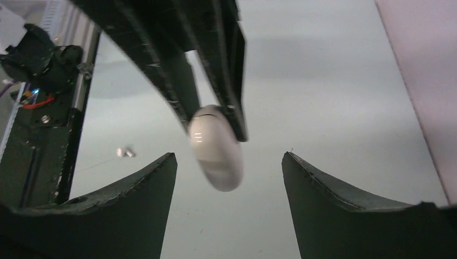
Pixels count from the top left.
[request] In which direction and by how much should the end effector translate sideways to align with the white earbud at (214, 144)?
[reply] Left 0.008m
